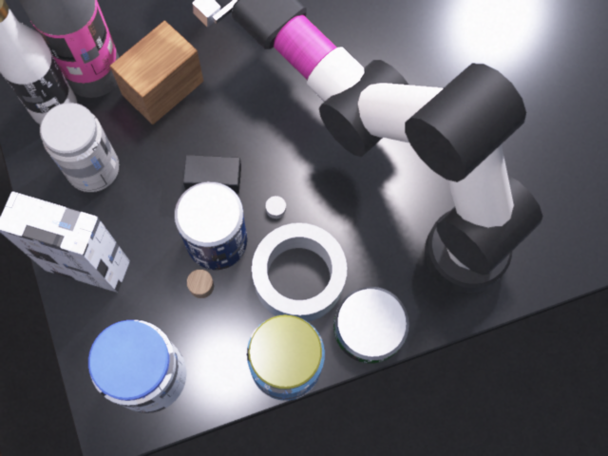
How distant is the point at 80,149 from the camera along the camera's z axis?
0.86 meters

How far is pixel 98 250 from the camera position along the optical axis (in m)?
0.82

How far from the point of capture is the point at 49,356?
1.76 m

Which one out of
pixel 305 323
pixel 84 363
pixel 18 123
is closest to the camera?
pixel 305 323

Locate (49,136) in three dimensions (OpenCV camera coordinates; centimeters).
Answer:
(-27.8, -10.0, 86.4)

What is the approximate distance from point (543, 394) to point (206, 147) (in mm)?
1108

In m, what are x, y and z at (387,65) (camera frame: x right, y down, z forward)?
(0.093, -0.182, 0.881)

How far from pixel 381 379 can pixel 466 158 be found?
1.13 meters

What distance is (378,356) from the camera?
34.97 inches

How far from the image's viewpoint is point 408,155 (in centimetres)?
100.0

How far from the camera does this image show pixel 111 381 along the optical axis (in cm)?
77.7

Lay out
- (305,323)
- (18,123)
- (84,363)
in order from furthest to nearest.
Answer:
(18,123) → (84,363) → (305,323)

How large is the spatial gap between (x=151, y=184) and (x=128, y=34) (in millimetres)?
216

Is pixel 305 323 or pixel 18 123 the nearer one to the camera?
pixel 305 323

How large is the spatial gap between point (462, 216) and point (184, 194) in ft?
0.98

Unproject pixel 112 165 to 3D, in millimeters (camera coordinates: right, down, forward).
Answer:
(-231, -75, 951)

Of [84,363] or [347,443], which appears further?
[347,443]

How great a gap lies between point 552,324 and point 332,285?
1.06 metres

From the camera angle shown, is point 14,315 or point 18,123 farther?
point 14,315

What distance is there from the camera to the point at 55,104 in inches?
37.64

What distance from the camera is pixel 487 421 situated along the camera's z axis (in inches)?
68.29

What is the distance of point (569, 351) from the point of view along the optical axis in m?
1.78

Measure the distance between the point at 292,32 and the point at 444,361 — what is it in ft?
3.52
